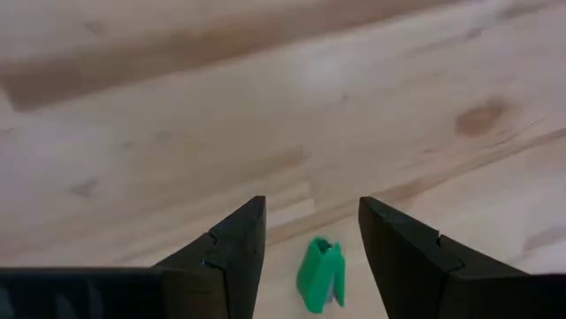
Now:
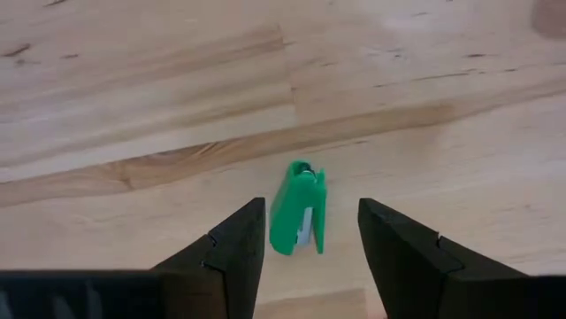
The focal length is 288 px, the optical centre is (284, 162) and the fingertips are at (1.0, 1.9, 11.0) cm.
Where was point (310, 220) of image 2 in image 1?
[333, 282]
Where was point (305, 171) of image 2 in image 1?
[328, 248]
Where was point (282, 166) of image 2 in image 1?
[305, 243]
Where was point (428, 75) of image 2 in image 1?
[400, 167]
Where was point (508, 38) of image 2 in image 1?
[444, 139]
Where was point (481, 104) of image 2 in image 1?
[434, 179]
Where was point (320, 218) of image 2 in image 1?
[341, 280]
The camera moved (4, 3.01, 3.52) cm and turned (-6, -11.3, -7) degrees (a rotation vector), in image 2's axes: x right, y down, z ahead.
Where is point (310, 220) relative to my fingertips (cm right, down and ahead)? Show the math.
Match in image 1: (333, 282)
Lens distortion: small
Without the rotation = (333, 282) rotated by (6, 11.3, 7) degrees = (377, 261)
Parallax in x = 377 - 310 = 67 px
Pixels from centre = 377 - 284 = 93 px
Depth = (focal length × move right - pixels from centre × move ahead) / parallax = (288 × 4 - 93 × 3.52) / 67 = (1152 - 327.36) / 67 = 824.64 / 67 = 12.3 cm
Right of the camera = (x - centre x) × depth / focal length = (310 - 284) × 12.3 / 288 = 1.1 cm
Down from the camera = (y - centre y) × depth / focal length = (220 - 162) × 12.3 / 288 = 2.5 cm
Offset = (right, down, depth) - fingertips = (1.1, 2.5, 12.3) - (1.0, 1.9, 11.0) = (0.1, 0.6, 1.3) cm
Would the fingertips close on that exact spot? maybe
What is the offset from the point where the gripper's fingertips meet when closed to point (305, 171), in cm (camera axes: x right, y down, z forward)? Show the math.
Match in image 1: (328, 248)
Lens distortion: small
Without the rotation = (328, 248) rotated by (6, 11.3, 7) degrees = (377, 228)
Parallax in x = 377 - 305 = 72 px
Pixels from centre = 377 - 284 = 93 px
Depth = (focal length × move right - pixels from centre × move ahead) / parallax = (288 × 4 - 93 × 3.52) / 72 = (1152 - 327.36) / 72 = 824.64 / 72 = 11.5 cm
Right of the camera = (x - centre x) × depth / focal length = (305 - 284) × 11.5 / 288 = 0.8 cm
Down from the camera = (y - centre y) × depth / focal length = (171 - 162) × 11.5 / 288 = 0.4 cm
Offset = (right, down, depth) - fingertips = (0.8, 0.4, 11.5) - (1.0, 1.9, 11.0) = (-0.2, -1.5, 0.5) cm
Would the fingertips close on that exact spot? maybe
